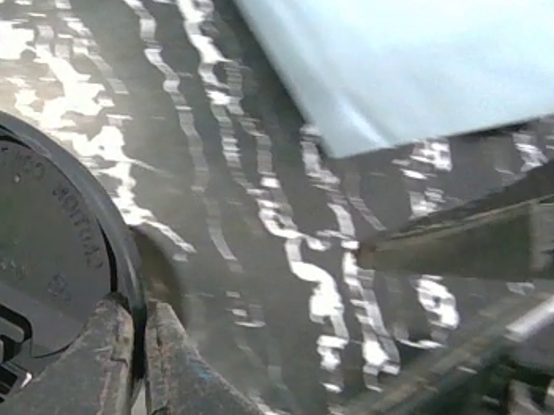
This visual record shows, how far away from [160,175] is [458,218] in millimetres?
252

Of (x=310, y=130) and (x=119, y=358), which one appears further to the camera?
(x=310, y=130)

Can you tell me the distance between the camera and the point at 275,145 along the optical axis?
1.621 feet

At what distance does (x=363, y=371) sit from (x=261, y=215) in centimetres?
14.7

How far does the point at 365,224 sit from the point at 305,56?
14.5 centimetres

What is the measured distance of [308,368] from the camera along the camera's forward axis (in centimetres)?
49.8

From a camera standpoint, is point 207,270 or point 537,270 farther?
point 207,270

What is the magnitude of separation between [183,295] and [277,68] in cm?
17.5

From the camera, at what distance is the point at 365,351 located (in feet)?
1.74

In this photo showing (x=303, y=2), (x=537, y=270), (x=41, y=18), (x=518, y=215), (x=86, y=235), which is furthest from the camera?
(x=303, y=2)

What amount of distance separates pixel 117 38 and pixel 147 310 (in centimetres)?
33.2

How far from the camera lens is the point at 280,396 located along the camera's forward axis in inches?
19.01

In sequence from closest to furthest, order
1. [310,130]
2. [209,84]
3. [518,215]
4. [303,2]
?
[518,215]
[303,2]
[209,84]
[310,130]

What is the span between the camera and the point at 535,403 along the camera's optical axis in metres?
0.56

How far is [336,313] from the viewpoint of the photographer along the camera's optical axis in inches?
20.34

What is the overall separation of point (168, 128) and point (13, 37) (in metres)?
0.11

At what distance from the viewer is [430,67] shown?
15.79 inches

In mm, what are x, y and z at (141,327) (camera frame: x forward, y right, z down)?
(127, -26, 23)

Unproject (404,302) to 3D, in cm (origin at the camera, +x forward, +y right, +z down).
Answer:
(55.7, 9.7, 7.4)

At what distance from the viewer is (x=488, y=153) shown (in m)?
0.62

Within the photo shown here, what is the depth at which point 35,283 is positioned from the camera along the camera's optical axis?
0.15 metres

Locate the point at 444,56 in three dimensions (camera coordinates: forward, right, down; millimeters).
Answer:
(390, 87, -81)

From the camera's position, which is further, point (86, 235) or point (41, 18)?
point (41, 18)
